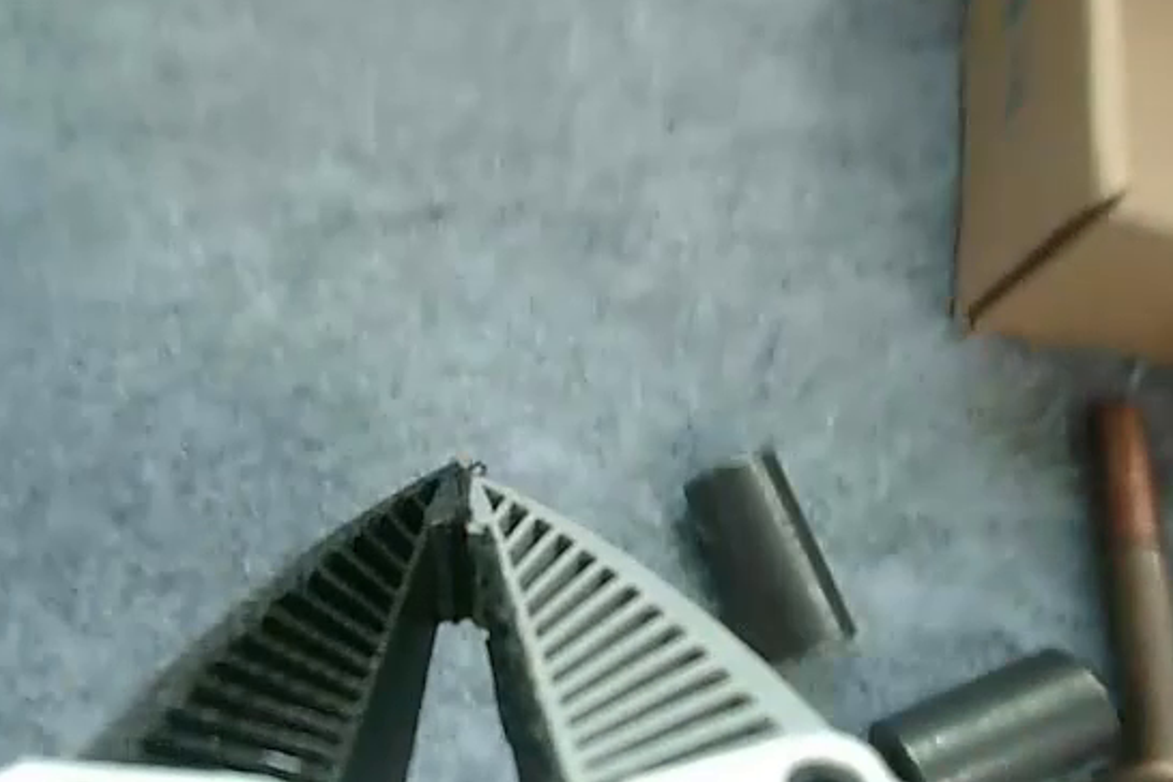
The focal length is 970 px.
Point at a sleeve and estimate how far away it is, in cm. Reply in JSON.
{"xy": [768, 555], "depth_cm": 16.0}
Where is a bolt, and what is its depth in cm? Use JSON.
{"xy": [1135, 606], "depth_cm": 16.3}
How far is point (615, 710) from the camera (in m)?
0.09
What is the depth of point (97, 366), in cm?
19.2
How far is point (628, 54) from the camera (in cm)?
21.8
